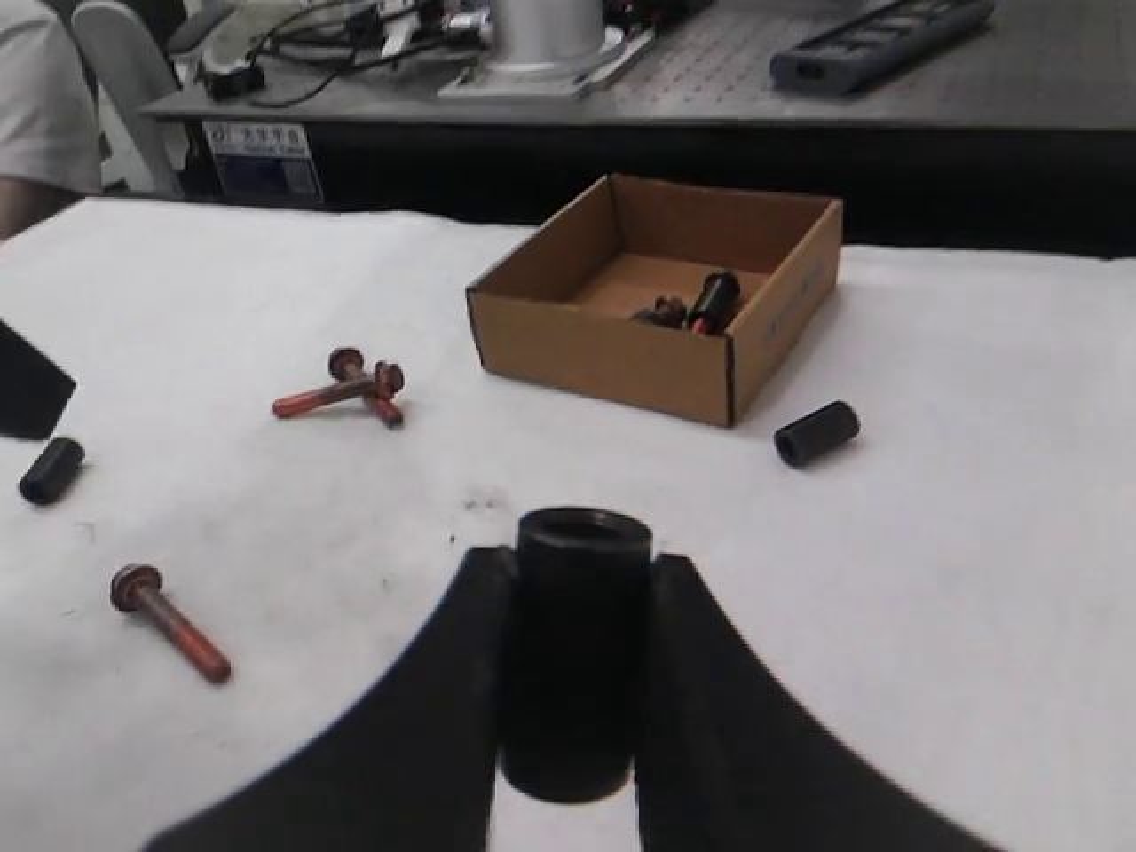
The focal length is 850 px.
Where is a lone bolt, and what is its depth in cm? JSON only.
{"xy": [169, 622], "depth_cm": 33.7}
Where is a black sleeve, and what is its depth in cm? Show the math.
Position in the image: (579, 682)
Edges: (557, 803), (588, 508)
Apparent size = sqrt((588 - 557)^2 + (803 - 508)^2) = 297 px
True size: about 3.6 cm
Distance from the camera = focal length * true size / apparent size = 850 * 3.6 / 297 = 10.3 cm
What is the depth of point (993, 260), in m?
0.495
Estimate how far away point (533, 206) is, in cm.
68.1
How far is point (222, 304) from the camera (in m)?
0.586
